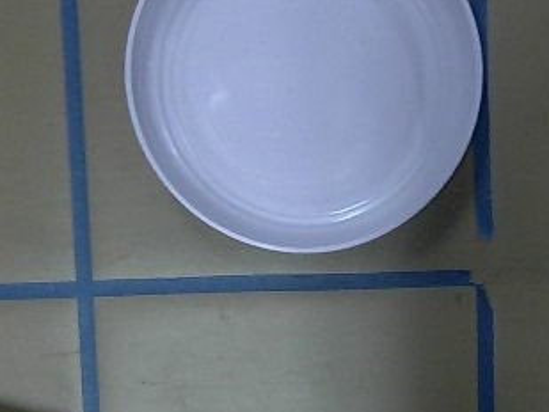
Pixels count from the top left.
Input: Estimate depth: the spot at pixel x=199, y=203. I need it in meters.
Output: 0.478
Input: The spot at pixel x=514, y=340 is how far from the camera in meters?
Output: 0.479
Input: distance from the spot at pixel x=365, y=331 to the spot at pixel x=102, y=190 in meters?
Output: 0.177
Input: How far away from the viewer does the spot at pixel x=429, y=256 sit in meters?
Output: 0.485
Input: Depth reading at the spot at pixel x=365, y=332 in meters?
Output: 0.488
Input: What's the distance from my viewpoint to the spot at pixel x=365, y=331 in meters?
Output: 0.488
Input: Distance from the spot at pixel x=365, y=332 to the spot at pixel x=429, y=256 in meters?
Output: 0.060
